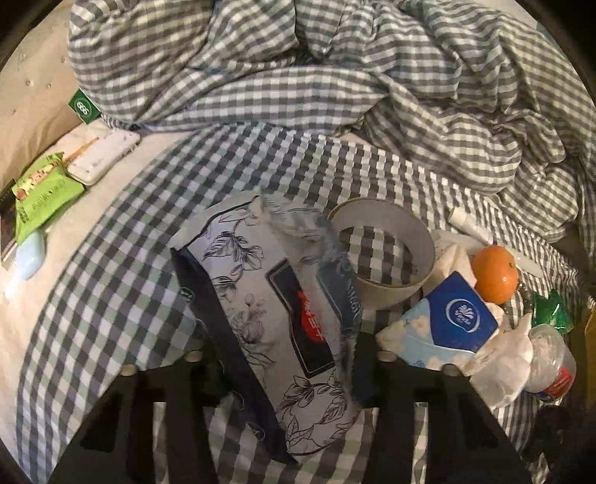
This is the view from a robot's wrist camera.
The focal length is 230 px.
Operator: From this vantage point, how far off is the point at <168, 147>?
Robot: Around 20.7 cm
Operator: Depth reading at the point at <423, 373>?
Robot: Around 6.7 cm
Operator: Tell me: the point at <132, 259> or the point at <376, 132>, which is nearer the camera?
Robot: The point at <132, 259>
Operator: How far does the camera sit from the point at <276, 396>?
Robot: Around 7.7 cm
